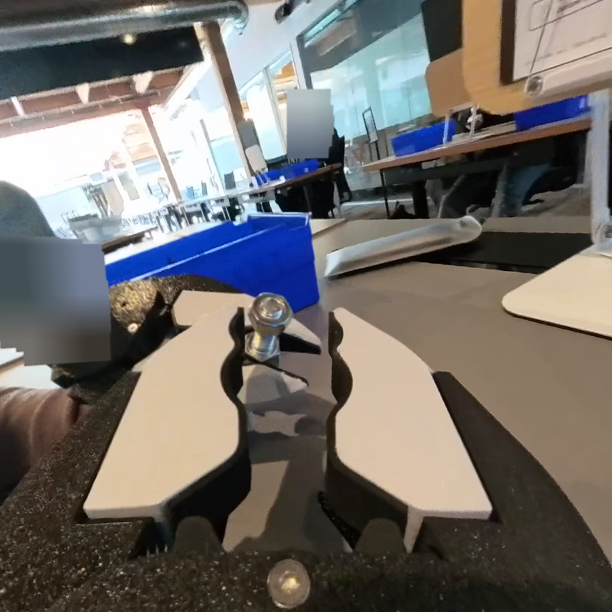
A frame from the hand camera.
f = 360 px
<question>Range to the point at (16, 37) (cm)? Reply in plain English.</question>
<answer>The point at (16, 37) sits about 364.7 centimeters away.</answer>
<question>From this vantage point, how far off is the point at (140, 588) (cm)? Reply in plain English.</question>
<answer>It's 4.3 centimeters away.</answer>
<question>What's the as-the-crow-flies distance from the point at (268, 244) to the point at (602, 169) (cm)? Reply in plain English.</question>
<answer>The distance is about 30.3 centimeters.</answer>
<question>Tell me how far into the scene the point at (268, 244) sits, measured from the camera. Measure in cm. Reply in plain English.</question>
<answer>The depth is 38.2 centimeters.</answer>
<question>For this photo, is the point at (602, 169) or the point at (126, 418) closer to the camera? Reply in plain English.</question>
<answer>The point at (126, 418).</answer>
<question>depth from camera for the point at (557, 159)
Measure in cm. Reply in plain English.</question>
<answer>150.6 centimeters.</answer>
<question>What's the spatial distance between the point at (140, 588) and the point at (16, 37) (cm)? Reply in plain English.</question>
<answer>Best guess: 529.8 centimeters.</answer>
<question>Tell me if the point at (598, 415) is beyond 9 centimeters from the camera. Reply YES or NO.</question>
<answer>YES</answer>
